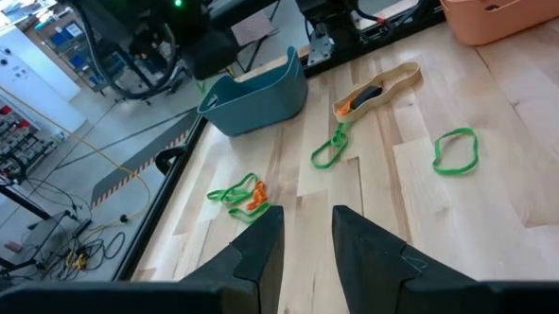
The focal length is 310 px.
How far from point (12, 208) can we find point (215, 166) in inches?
160.56

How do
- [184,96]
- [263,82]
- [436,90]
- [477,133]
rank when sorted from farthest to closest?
[184,96], [263,82], [436,90], [477,133]

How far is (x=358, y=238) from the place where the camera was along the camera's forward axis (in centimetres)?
7.8

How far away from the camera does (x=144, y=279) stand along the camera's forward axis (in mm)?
439

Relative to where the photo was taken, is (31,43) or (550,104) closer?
(550,104)

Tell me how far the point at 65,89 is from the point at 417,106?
6155 millimetres

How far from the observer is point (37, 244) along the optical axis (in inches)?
102.64

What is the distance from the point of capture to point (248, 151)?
550 millimetres

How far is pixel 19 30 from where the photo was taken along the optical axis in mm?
4782

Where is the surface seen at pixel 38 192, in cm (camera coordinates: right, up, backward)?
(-282.6, -41.5, -355.4)

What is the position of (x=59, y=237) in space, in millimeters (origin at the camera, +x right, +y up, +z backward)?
(-2055, -753, -2819)

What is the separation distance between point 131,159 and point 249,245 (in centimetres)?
370.0

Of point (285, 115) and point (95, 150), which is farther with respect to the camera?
point (95, 150)

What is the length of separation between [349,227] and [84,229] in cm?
324.2

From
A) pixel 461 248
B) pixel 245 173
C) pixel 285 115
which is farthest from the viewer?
pixel 285 115

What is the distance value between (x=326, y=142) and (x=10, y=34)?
622.7 centimetres

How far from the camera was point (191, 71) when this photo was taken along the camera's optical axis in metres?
0.38

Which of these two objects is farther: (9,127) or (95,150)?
(9,127)

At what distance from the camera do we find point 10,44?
4664 millimetres

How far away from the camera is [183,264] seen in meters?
0.42

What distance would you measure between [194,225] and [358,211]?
0.857 ft

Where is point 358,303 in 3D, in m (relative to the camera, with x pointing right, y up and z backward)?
(0.021, -0.038, -0.079)

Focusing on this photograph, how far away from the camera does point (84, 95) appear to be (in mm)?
5327
